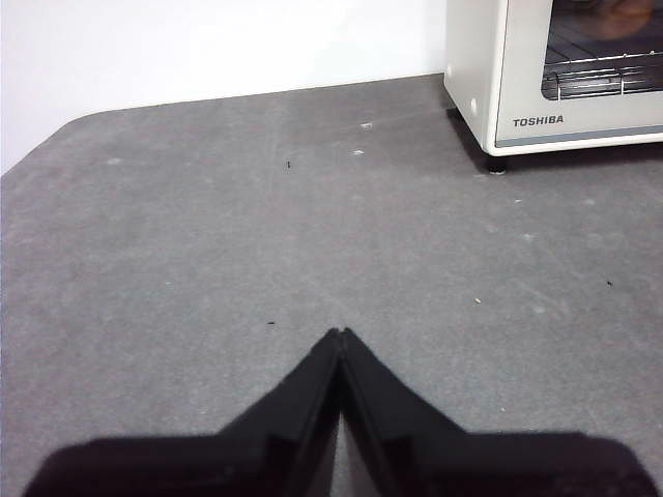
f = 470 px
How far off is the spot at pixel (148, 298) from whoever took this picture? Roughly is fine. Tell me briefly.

Somewhere near 34 centimetres.

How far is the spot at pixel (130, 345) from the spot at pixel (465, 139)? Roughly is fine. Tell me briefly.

Looks like 39 centimetres.

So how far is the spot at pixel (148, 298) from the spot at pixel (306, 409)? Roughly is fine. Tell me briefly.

About 29 centimetres apart.

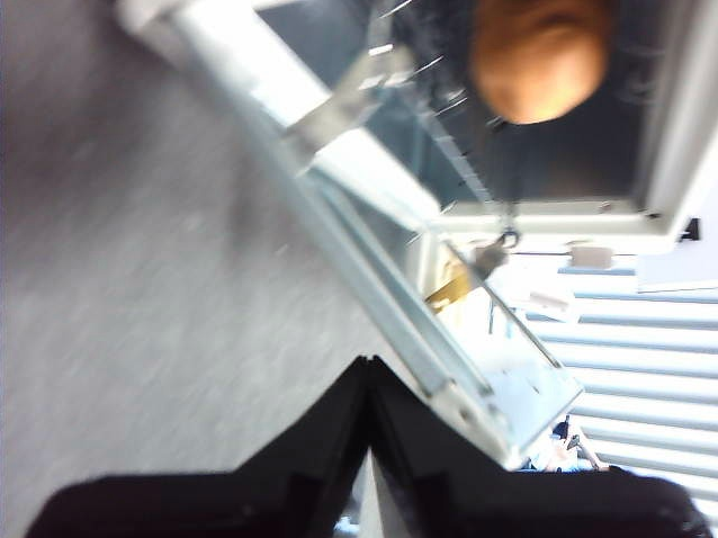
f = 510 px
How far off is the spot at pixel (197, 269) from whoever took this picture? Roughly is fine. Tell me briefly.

Somewhere near 24 centimetres.

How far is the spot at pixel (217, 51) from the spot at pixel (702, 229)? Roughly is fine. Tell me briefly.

Looks like 129 centimetres.

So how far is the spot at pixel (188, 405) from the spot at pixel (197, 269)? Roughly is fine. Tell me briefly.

About 6 centimetres apart.

